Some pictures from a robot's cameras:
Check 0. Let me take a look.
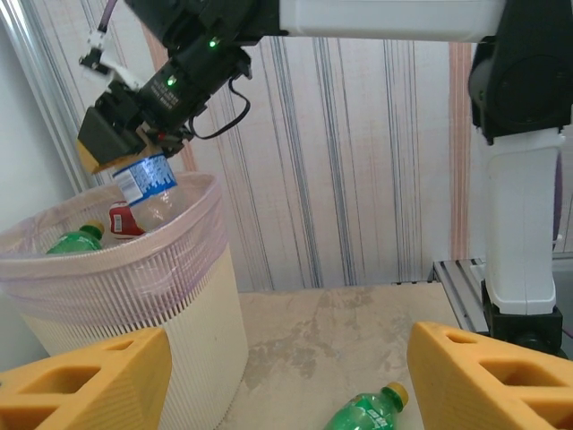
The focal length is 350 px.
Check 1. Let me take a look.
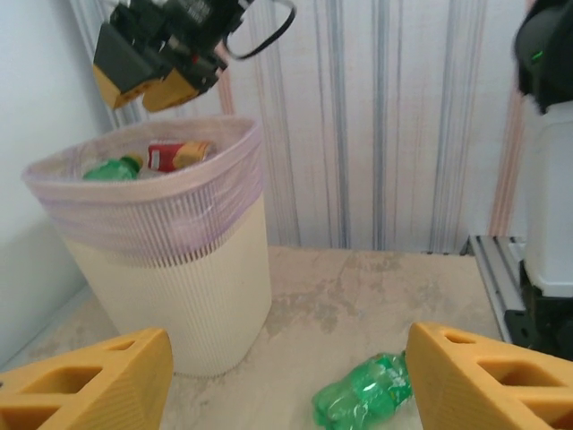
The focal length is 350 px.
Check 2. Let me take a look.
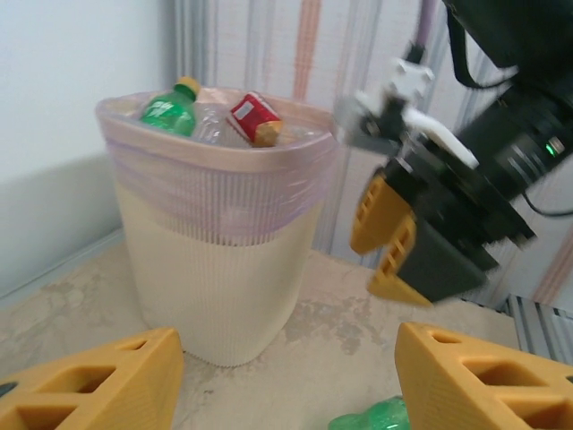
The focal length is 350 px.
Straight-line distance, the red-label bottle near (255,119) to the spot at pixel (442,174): 12.4 inches.
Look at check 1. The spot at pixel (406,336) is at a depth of 19.7 inches.
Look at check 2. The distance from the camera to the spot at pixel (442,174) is 8.1 inches.
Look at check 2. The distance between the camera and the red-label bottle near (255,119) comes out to 18.6 inches.
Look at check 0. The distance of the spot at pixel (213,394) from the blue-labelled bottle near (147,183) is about 11.3 inches.
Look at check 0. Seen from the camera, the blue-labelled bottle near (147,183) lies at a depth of 14.9 inches.
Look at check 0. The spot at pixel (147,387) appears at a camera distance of 3.2 inches.
